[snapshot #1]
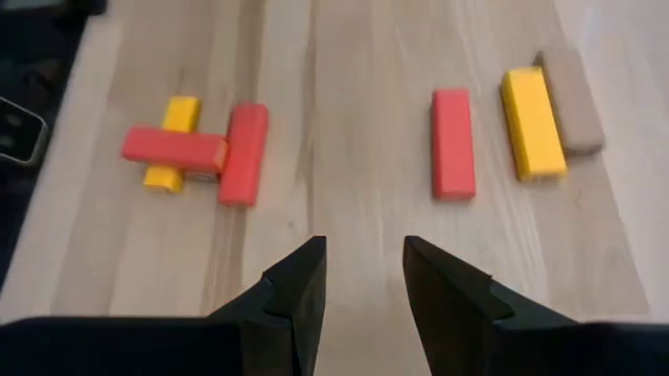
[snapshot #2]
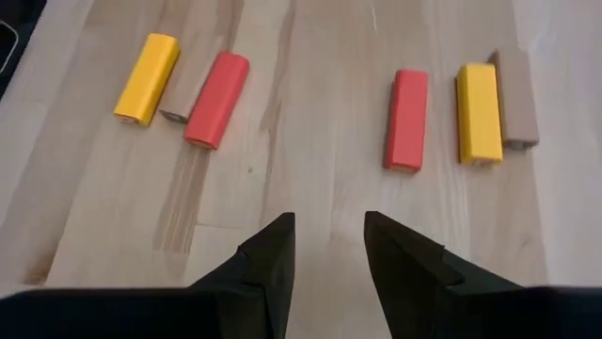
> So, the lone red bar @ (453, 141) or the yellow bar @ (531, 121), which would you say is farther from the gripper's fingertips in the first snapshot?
the yellow bar
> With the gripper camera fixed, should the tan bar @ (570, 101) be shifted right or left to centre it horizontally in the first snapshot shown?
left
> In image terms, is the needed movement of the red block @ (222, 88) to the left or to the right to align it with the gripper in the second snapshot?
right
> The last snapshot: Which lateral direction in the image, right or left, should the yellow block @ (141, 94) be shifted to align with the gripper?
right
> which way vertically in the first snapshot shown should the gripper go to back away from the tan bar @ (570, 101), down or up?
down
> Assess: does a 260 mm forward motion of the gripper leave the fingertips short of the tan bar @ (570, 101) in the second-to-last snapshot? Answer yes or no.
no
